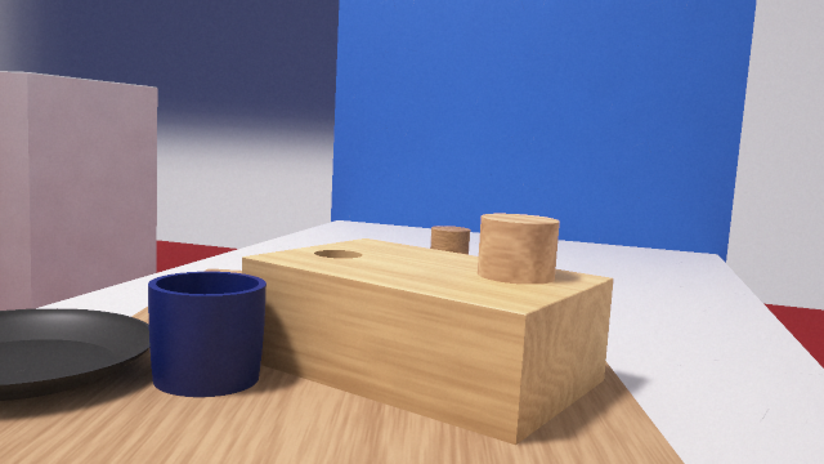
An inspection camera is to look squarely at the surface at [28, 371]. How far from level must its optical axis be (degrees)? 90
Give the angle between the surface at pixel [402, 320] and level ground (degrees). 90
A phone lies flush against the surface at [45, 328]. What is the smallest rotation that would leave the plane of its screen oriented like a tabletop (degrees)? 31
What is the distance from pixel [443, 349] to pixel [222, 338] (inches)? 4.5
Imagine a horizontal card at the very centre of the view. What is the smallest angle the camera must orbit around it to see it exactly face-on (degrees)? 82
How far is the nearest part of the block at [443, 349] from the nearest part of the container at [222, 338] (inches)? 0.2
